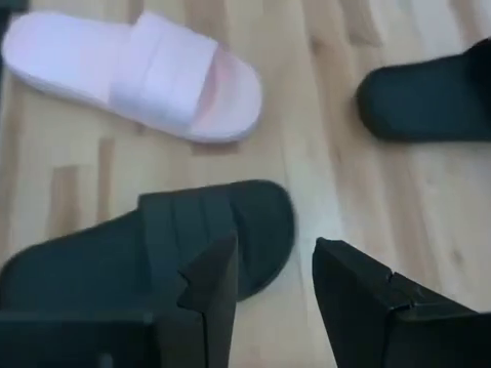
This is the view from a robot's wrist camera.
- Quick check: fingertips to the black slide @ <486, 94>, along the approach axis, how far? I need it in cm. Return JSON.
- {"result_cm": 23.5}
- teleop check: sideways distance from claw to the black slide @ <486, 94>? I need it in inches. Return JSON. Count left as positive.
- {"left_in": -8.9}
